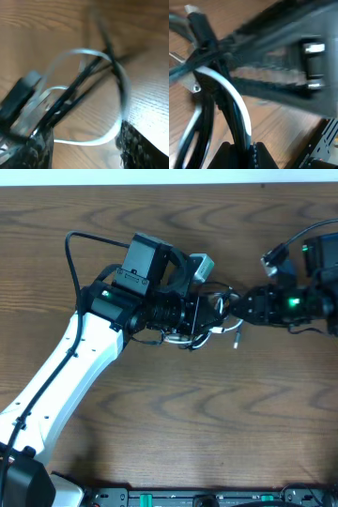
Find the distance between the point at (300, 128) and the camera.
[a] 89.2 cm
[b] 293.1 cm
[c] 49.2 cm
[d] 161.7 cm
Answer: [c]
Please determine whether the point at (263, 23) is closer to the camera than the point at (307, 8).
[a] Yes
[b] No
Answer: [b]
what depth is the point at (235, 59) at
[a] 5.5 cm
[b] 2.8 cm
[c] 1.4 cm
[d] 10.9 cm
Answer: [d]
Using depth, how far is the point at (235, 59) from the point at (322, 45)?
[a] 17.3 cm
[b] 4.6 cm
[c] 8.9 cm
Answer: [b]
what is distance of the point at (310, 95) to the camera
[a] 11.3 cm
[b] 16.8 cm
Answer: [a]
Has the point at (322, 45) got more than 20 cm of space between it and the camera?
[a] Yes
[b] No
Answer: [b]
